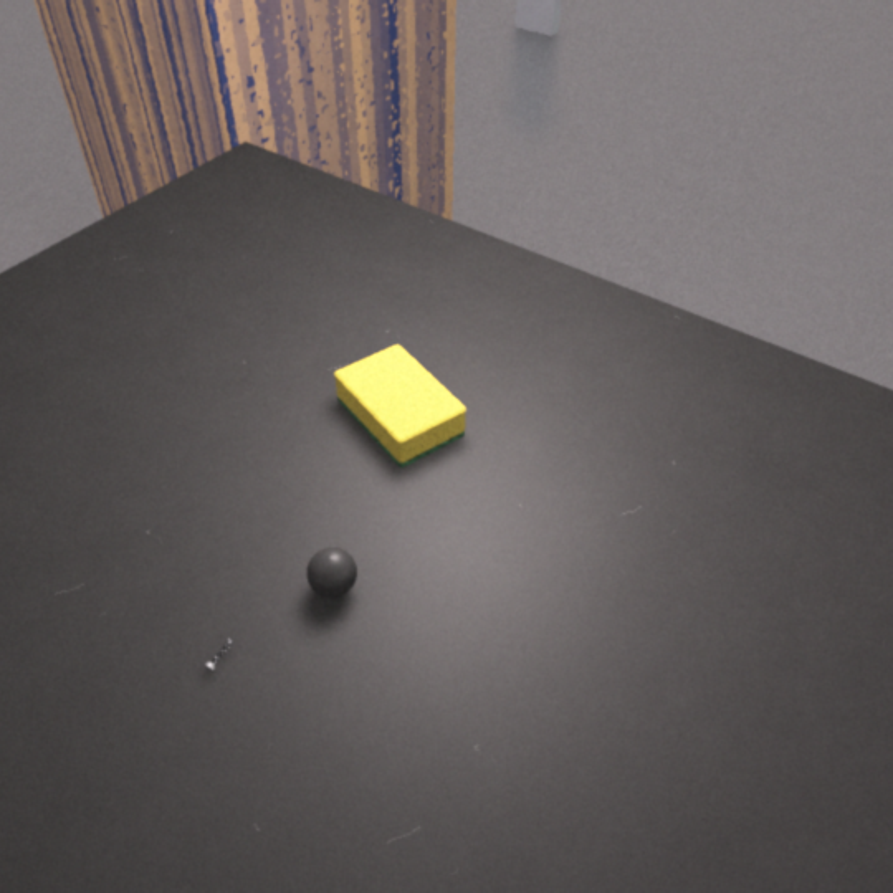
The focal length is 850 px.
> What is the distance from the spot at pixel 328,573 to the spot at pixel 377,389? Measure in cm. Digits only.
20.5
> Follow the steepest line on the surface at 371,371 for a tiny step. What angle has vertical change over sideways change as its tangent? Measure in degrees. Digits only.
0
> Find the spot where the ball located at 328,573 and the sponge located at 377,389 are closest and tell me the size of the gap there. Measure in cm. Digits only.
11.6
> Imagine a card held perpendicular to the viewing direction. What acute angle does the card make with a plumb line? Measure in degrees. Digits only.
46
